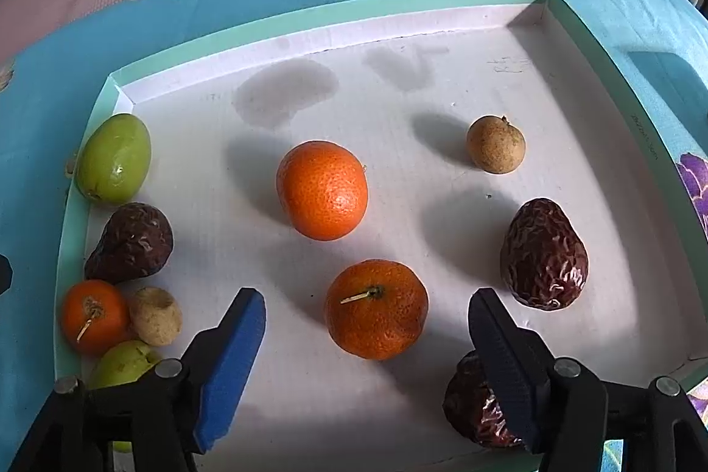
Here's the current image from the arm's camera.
**Question:** Check this for me: is the orange seen at column 377, row 300 wider than 20 mm? Reply YES or NO.
**Answer:** YES

**Question:** The green fruit seen at column 114, row 162 is where the orange seen at column 377, row 300 has to end up. Which way does it move, left or right?
**Answer:** left

**Question:** quick one: in the image, would the green fruit seen at column 114, row 162 go down or up to get to the orange seen at column 377, row 300?
**Answer:** down

